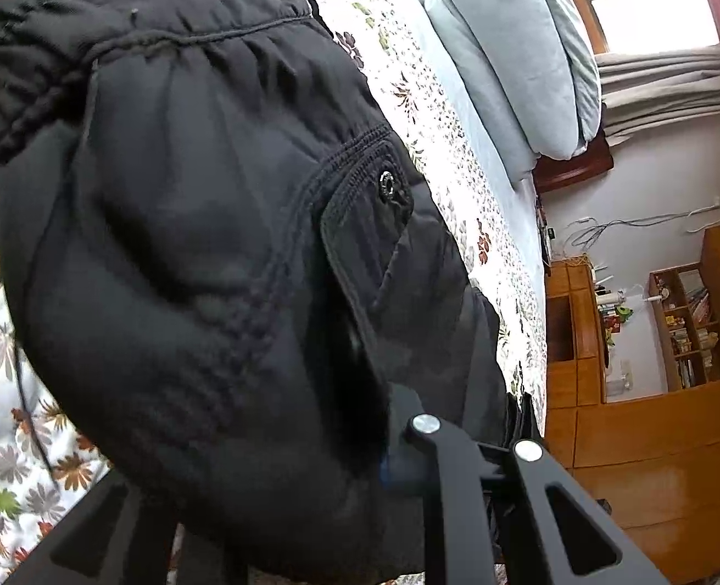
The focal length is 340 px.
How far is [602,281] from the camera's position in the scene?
2316 mm

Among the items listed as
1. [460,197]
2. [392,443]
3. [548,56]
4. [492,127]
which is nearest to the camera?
[392,443]

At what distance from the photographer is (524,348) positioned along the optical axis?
25.22 inches

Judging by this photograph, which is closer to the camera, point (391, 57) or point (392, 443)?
point (392, 443)

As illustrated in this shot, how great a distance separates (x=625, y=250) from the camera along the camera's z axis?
207.0cm

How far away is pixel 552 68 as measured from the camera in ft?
2.084

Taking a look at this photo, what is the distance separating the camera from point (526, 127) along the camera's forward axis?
784 mm

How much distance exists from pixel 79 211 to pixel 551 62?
3.250ft

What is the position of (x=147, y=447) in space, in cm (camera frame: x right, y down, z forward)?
(-3.5, 2.6, 4.4)

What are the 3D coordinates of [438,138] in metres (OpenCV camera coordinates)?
(0.121, -0.230, 0.462)

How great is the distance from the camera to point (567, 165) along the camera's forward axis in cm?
165.3

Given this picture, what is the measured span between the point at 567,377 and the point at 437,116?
203.0 cm

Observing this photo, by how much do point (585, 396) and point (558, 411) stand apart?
0.684ft

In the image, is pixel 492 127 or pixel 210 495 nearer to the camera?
pixel 210 495

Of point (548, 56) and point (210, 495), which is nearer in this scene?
point (210, 495)

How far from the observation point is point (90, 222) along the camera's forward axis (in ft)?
0.146

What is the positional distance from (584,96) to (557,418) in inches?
69.79

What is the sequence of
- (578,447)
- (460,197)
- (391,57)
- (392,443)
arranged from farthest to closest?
(578,447) > (460,197) > (391,57) > (392,443)

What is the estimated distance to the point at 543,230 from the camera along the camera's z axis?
6.074ft

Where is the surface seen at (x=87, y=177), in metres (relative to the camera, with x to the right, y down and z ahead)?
(-0.049, -0.021, 0.044)

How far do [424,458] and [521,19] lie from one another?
932 mm

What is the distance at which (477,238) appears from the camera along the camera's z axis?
1.664 feet

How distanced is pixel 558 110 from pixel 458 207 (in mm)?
608
